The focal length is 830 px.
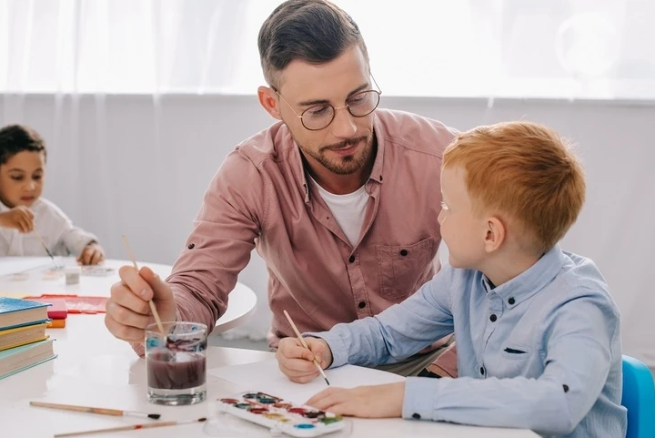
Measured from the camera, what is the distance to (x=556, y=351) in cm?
119

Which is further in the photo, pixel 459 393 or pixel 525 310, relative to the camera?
pixel 525 310

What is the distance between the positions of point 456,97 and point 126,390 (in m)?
2.68

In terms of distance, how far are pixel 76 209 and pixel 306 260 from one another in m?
2.33

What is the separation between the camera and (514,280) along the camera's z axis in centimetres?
136

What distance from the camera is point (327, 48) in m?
1.76

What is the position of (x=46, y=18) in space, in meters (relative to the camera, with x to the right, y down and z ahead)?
(-1.33, -0.95, 3.94)

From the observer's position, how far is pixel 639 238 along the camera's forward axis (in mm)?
3650

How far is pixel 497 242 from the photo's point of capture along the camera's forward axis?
1.37 meters

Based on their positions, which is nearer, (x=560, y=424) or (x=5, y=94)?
(x=560, y=424)

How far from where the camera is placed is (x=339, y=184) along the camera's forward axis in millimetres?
1986

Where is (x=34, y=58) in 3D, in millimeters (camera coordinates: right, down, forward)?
(-1407, -768, 3983)

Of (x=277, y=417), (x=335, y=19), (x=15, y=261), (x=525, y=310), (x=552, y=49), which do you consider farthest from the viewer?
(x=552, y=49)

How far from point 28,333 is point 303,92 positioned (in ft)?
2.51

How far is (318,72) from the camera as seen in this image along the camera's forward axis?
177 centimetres

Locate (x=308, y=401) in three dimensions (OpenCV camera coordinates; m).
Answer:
(-0.03, 0.26, 1.18)

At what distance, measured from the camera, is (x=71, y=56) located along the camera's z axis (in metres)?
3.94

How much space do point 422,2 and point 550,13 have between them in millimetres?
556

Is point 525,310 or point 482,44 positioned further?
point 482,44

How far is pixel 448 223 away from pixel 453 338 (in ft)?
2.19

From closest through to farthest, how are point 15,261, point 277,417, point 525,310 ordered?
1. point 277,417
2. point 525,310
3. point 15,261

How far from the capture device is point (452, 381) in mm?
1164

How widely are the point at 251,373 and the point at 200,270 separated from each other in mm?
456
